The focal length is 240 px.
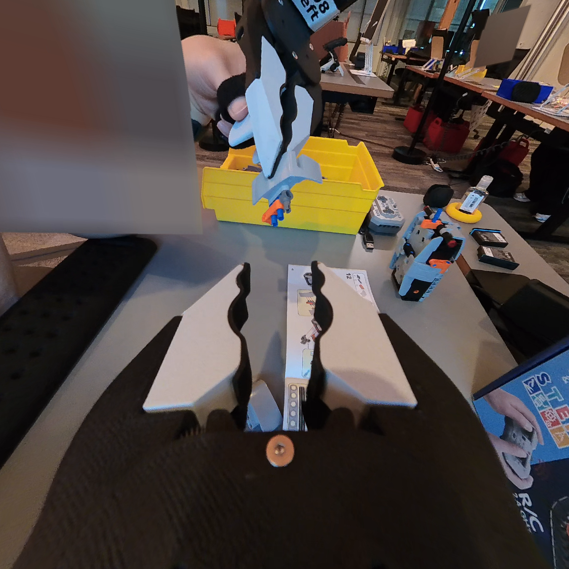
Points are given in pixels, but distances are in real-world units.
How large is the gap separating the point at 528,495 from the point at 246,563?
0.275m

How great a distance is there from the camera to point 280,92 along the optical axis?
18.2cm

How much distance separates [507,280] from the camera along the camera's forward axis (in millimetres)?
394

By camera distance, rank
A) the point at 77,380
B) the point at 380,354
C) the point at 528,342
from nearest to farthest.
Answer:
1. the point at 380,354
2. the point at 77,380
3. the point at 528,342

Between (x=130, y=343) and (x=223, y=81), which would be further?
(x=130, y=343)

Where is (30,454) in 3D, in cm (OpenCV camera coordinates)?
(-20.9, 14.0, 19.7)

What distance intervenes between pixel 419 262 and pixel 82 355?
399 mm

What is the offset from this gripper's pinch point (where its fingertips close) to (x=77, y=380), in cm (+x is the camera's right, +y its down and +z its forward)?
(-20.6, 10.9, 8.6)

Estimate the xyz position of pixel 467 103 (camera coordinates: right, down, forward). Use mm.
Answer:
(1798, -1780, 2345)

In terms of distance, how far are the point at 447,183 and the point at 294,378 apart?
9.838 feet

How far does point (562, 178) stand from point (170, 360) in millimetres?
2842

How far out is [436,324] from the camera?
0.322 m

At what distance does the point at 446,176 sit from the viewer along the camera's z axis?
2.606m

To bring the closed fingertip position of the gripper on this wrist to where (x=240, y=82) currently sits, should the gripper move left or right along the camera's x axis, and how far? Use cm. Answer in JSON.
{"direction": "left", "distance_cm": 3.3}

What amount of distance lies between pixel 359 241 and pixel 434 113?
397.3cm

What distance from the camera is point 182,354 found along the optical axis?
0.077 meters

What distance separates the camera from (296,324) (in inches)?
11.39

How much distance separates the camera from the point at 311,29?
217mm

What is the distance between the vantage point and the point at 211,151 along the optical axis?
2511mm

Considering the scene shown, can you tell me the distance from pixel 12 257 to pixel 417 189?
3043 mm

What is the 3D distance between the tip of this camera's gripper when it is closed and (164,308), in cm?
22.0

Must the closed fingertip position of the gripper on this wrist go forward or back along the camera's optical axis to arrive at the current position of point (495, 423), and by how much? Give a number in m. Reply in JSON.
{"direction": "forward", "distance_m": 0.070}

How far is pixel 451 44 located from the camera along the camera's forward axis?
2.122 metres

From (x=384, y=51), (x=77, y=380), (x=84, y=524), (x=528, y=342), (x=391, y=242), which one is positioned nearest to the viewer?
(x=84, y=524)

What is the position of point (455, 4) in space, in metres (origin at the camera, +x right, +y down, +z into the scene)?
(3.242, -5.306, 4.530)

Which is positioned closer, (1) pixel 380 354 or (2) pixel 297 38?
(1) pixel 380 354

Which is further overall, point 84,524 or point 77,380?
point 77,380
